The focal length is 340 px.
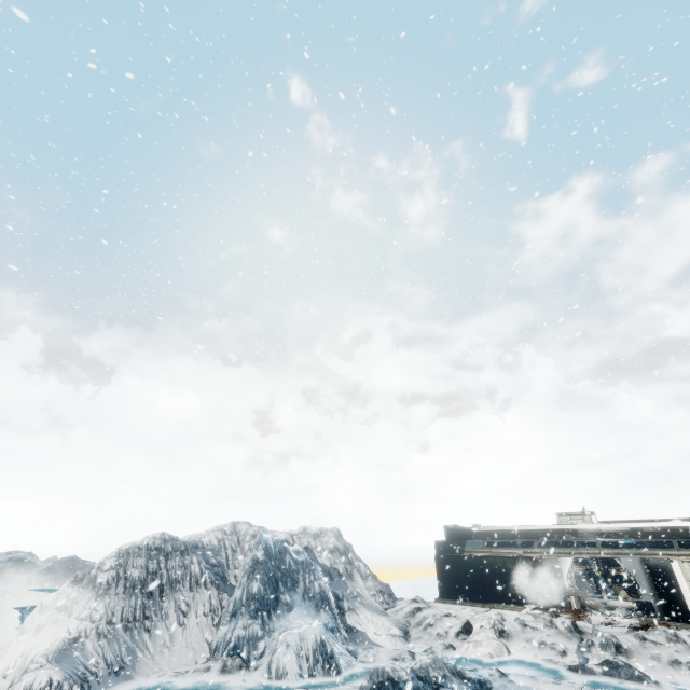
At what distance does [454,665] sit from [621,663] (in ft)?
24.0

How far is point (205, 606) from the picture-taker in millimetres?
18250

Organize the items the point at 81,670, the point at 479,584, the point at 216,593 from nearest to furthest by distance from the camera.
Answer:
the point at 81,670 < the point at 216,593 < the point at 479,584

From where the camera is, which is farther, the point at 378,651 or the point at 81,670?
the point at 378,651

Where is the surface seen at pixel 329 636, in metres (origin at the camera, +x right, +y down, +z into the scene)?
(-0.74, 13.86, 16.39)

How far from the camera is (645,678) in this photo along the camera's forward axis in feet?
43.2

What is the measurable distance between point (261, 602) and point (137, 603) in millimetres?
5890

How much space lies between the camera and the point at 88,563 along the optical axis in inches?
1794

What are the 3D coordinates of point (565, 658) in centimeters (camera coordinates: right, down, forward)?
(984, 1398, 1540)

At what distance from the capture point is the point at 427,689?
1116 cm

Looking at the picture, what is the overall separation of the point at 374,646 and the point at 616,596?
65.0 ft

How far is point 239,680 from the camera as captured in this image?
13.6 metres

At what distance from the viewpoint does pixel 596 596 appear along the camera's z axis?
24984mm

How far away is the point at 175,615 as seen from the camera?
56.3 feet

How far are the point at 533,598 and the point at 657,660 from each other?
302 inches

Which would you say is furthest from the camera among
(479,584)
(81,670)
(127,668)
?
(479,584)

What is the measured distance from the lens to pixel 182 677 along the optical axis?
45.2 ft

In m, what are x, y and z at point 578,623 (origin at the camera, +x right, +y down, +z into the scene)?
(12.14, 14.49, 17.94)

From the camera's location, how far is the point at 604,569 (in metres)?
24.8

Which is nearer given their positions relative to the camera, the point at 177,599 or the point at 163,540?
the point at 177,599

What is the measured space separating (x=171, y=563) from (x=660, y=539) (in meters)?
27.5

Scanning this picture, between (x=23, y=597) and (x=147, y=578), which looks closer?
(x=147, y=578)

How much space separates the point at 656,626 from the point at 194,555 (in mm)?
23975
